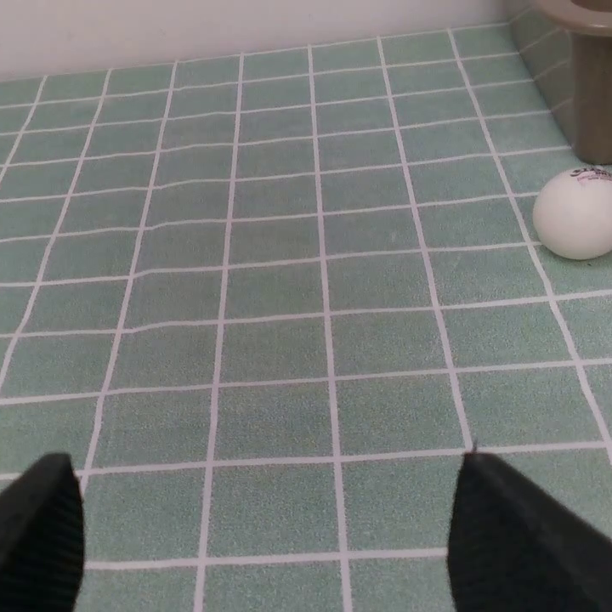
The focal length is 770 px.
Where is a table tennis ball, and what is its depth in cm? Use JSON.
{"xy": [581, 205], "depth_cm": 32.6}
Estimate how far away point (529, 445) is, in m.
0.28
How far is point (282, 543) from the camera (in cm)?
26.4
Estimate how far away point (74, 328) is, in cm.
35.8
